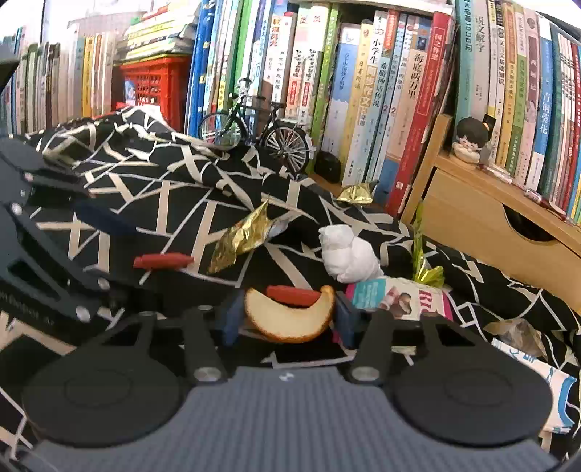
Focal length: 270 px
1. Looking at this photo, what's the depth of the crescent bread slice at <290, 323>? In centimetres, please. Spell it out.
twelve centimetres
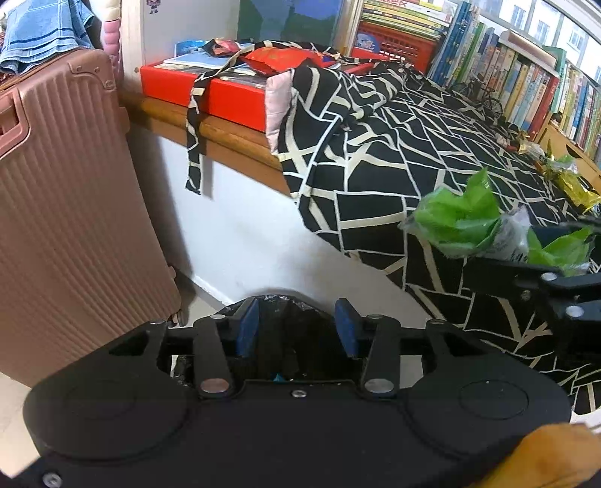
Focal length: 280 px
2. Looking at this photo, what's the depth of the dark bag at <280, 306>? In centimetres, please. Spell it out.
forty-eight centimetres
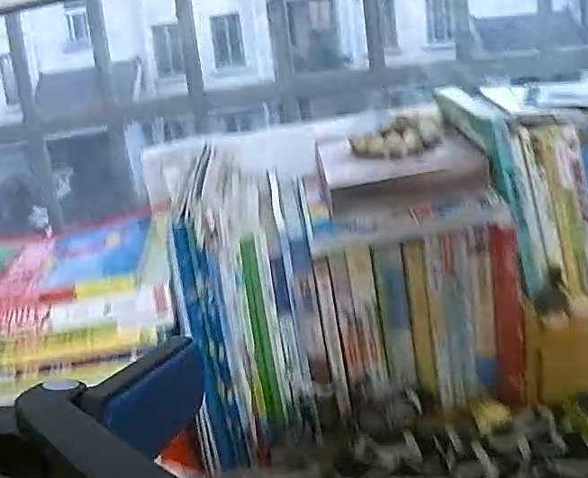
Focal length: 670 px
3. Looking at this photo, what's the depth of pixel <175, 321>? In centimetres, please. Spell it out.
sixty-four centimetres
